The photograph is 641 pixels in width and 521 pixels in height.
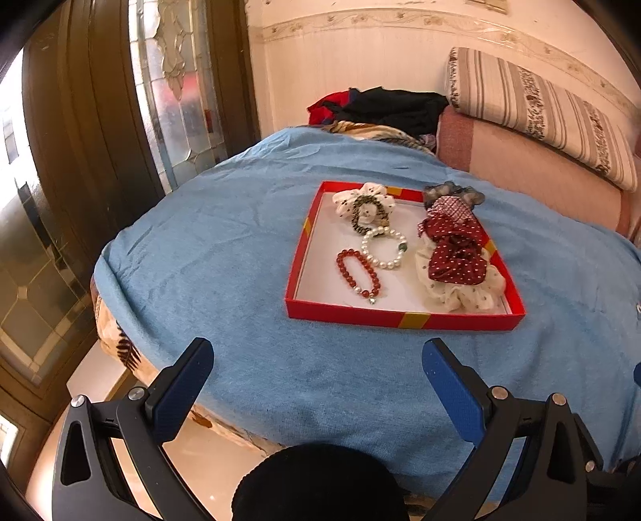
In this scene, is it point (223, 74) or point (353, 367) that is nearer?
point (353, 367)

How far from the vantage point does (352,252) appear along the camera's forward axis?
30.4cm

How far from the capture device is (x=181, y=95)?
2.185 feet

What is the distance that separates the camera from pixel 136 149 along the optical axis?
1.960 feet

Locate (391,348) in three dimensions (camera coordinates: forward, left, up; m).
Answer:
(0.216, -0.068, -0.075)

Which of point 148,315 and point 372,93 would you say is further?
point 372,93

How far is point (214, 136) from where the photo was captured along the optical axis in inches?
35.46

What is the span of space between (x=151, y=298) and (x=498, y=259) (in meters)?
0.472

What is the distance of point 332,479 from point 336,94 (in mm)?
1095

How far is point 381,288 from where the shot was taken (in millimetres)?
268

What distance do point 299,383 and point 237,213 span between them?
0.308 metres

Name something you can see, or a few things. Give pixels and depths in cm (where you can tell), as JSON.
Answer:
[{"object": "stained-glass door", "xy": [168, 80]}, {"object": "blue blanket", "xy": [224, 257], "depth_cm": 32.1}]

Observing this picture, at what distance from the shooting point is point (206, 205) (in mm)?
435

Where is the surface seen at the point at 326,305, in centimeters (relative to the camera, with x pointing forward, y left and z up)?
(22.4, -0.7, -3.4)

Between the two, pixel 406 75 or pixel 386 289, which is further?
pixel 406 75

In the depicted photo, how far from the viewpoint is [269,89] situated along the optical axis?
3.290 feet

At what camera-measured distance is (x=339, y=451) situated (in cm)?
15.7

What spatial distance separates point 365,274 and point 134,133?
34.30 inches
